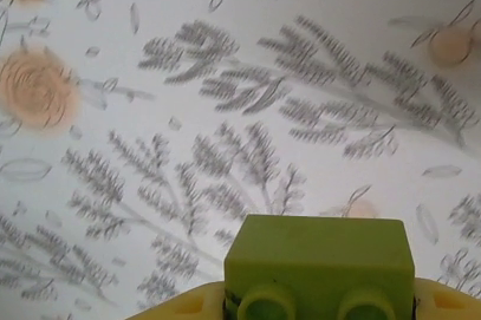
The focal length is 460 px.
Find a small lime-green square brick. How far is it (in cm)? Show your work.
Location: (319, 287)
Endpoints: (226, 314), (411, 314)
Size in pixels = 411 - 226 = 185 px
Real size ~ 3.1 cm
Distance from the camera = focal length * real size / size in pixels = 460 * 3.1 / 185 = 7.7 cm
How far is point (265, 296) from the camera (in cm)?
7.3
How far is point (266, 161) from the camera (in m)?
0.153
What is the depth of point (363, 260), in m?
0.075
